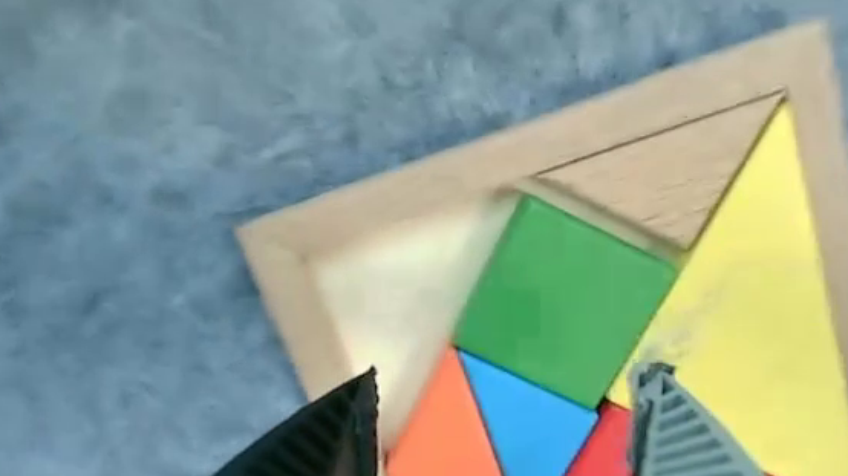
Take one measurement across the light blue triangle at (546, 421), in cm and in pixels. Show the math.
Real size ≈ 2.1 cm
Opposite edges: (492, 441), (584, 408)
Apparent size = √((584 - 492)² + (441 - 408)²) = 98 px
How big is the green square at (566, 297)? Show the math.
Real size ≈ 3.5 cm
Opposite edges: (527, 379), (600, 230)
Apparent size = √((600 - 527)² + (379 - 230)²) = 166 px
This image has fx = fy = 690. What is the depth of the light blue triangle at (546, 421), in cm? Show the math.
Distance = focal length · real size / apparent size = 690 · 2.1 / 98 = 14.8 cm
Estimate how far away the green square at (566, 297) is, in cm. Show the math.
Distance = focal length · real size / apparent size = 690 · 3.5 / 166 = 14.5 cm
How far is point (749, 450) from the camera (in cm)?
15.0
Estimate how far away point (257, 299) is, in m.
0.16
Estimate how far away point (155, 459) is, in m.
0.17
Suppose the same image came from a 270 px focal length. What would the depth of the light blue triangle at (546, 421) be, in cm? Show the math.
Distance = focal length · real size / apparent size = 270 · 2.1 / 98 = 5.8 cm
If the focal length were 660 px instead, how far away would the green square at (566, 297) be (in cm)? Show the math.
Distance = focal length · real size / apparent size = 660 · 3.5 / 166 = 13.9 cm
